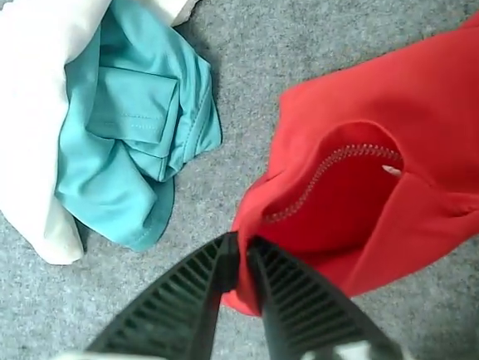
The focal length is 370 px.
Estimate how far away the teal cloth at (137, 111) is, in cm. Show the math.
Real size ≈ 14.0 cm
Endpoints: (72, 213), (184, 40)
Apparent size = √((184 - 72)² + (213 - 40)²) = 206 px
Depth = focal length × real size / apparent size = 370 × 14.0 / 206 = 25.1 cm
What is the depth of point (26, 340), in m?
0.303
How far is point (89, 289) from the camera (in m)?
0.289
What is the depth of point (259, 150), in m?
0.256
